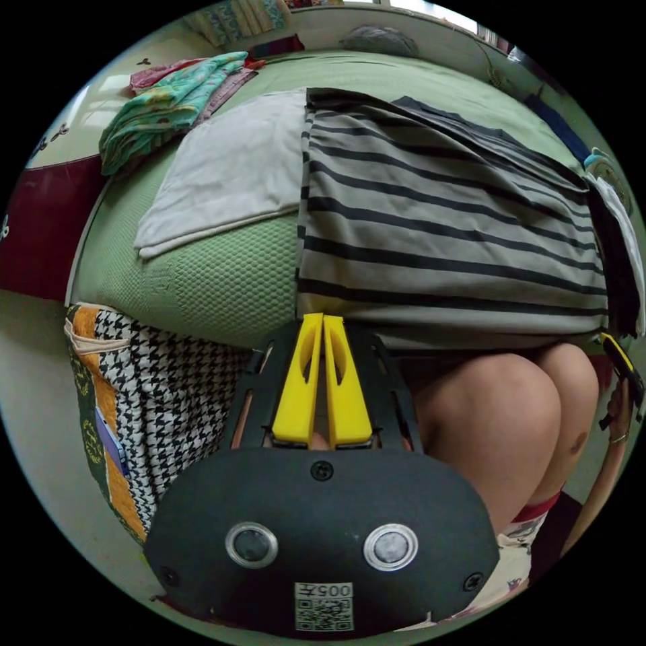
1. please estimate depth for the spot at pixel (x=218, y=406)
44.6 cm.
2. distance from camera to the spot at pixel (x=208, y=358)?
41.7 cm.
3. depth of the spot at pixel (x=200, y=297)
Maybe 20.8 cm.
